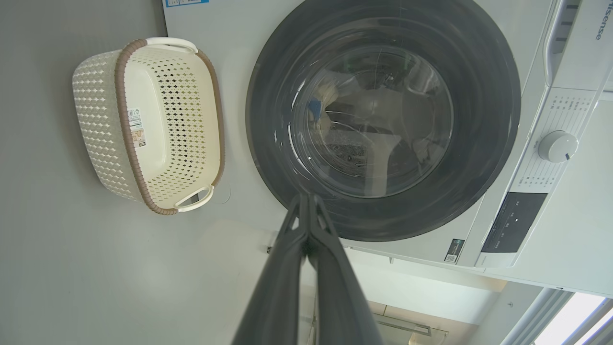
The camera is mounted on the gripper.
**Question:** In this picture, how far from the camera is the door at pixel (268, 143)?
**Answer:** It's 48.3 cm away.

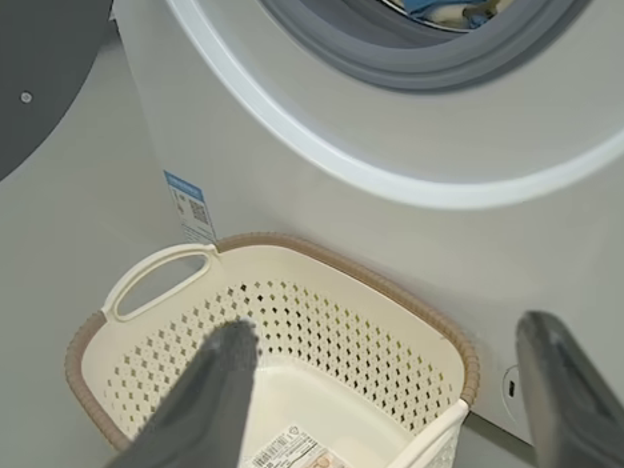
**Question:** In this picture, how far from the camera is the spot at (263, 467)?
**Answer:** It's 56.6 cm away.

